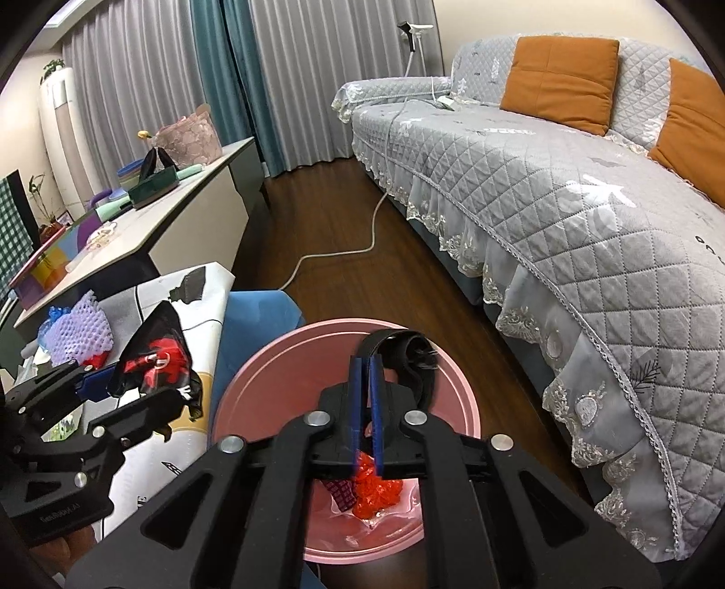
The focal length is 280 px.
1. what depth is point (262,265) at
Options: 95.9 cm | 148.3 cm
95.9 cm
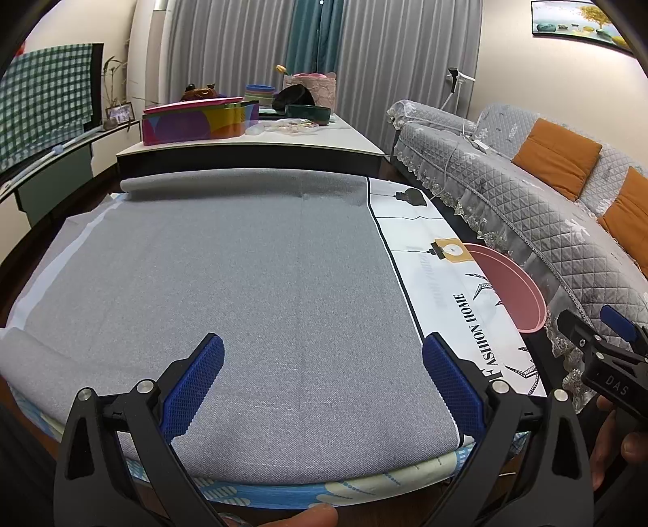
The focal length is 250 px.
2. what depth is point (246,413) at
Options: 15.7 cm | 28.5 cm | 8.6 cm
15.7 cm
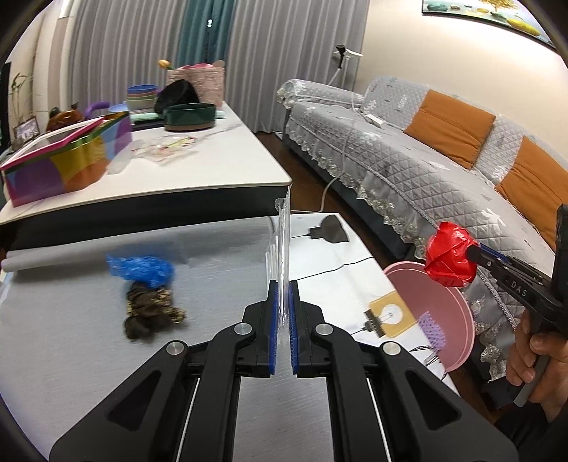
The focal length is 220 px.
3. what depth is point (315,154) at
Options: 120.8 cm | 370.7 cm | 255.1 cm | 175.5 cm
120.8 cm
